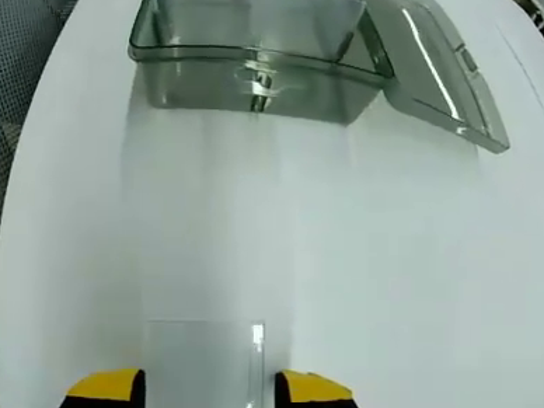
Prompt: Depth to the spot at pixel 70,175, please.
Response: Around 12.2 centimetres

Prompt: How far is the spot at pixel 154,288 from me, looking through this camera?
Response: Around 11.6 centimetres

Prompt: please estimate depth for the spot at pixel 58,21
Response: Around 17.2 centimetres

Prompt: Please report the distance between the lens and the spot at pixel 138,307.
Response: Around 11.1 centimetres

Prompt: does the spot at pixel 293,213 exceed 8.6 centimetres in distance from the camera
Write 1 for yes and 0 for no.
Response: 1

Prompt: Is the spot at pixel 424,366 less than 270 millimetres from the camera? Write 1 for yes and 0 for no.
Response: 1

